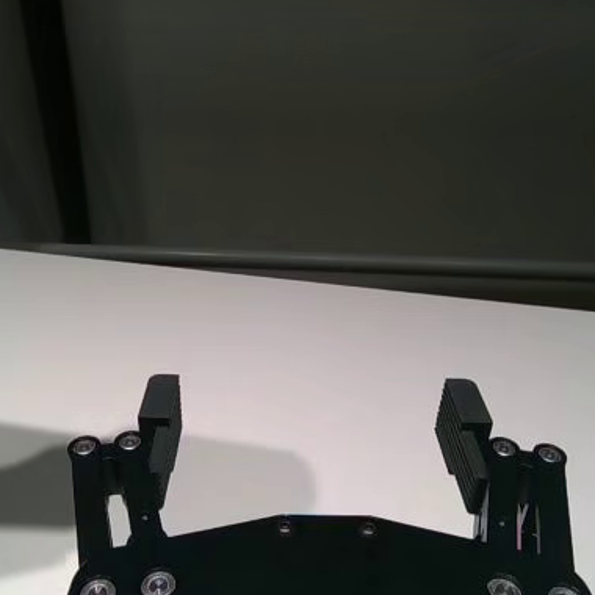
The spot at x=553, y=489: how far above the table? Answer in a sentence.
It's 4.5 inches up.
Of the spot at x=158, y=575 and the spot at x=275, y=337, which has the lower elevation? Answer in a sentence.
It's the spot at x=275, y=337.
